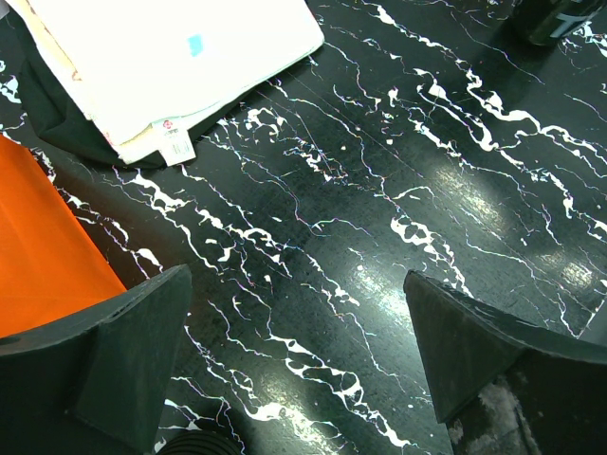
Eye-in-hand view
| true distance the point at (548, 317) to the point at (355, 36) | 36 cm. |
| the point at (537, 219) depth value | 37 cm. |
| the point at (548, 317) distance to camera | 35 cm. |
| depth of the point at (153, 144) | 37 cm. |
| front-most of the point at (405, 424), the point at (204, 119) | The point at (405, 424). |
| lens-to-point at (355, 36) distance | 42 cm. |
